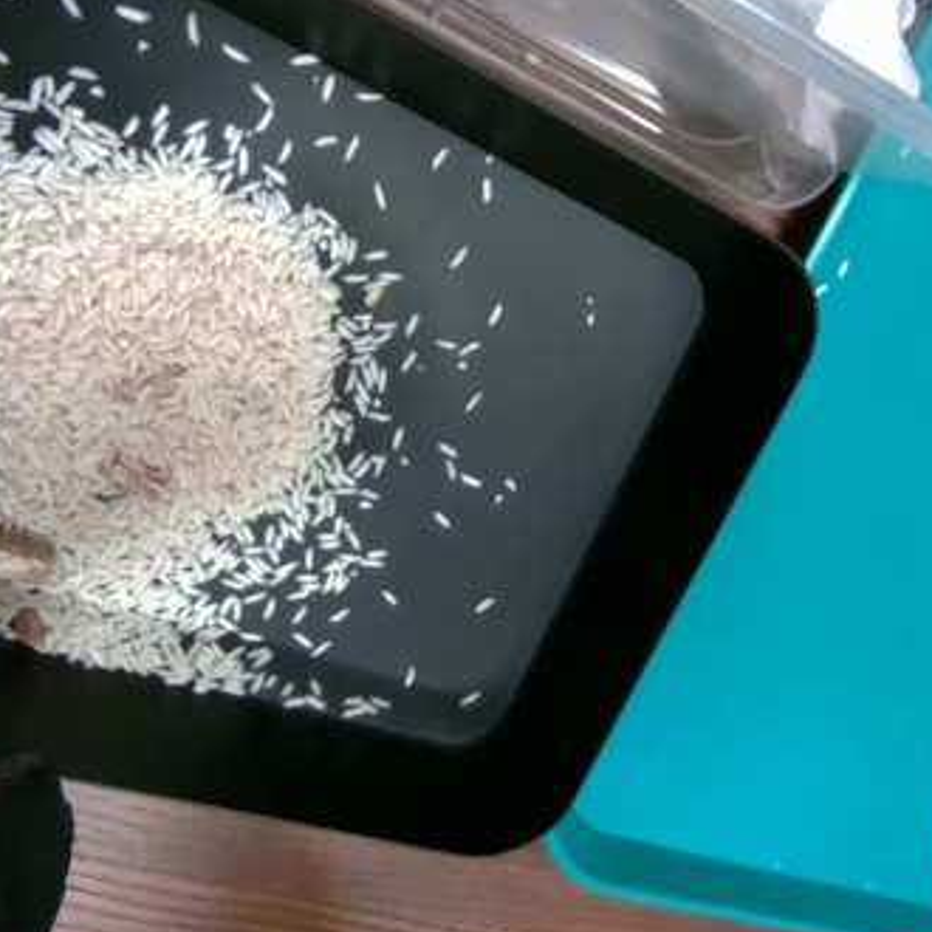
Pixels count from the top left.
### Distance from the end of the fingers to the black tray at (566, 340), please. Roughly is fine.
181 millimeters

